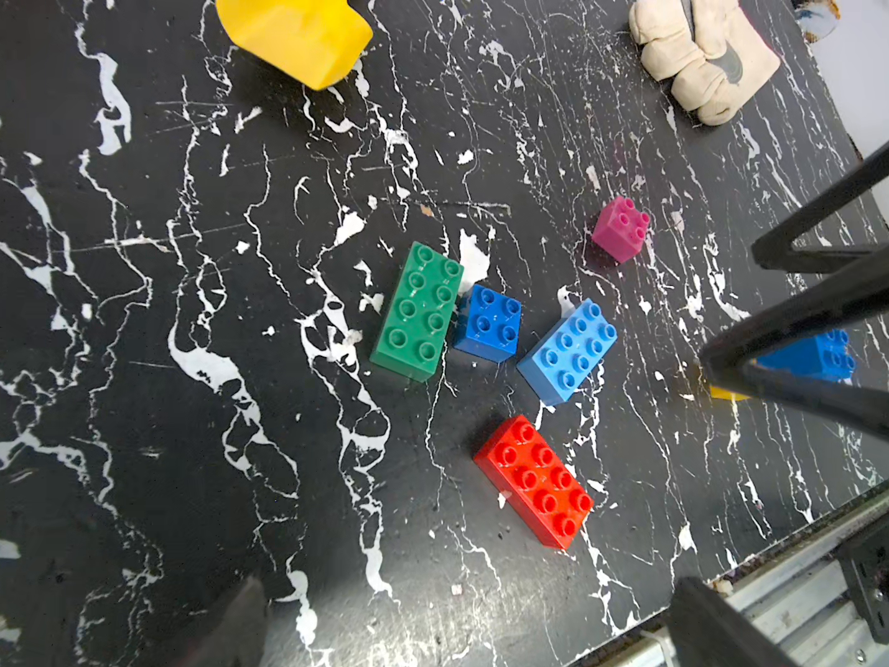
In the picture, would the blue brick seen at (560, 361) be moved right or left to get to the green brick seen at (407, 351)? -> Left
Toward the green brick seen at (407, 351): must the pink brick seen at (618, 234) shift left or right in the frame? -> Left
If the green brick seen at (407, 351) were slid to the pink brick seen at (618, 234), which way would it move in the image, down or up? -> Up
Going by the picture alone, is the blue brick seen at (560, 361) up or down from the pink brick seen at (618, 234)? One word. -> Down
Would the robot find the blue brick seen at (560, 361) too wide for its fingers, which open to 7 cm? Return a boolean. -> False
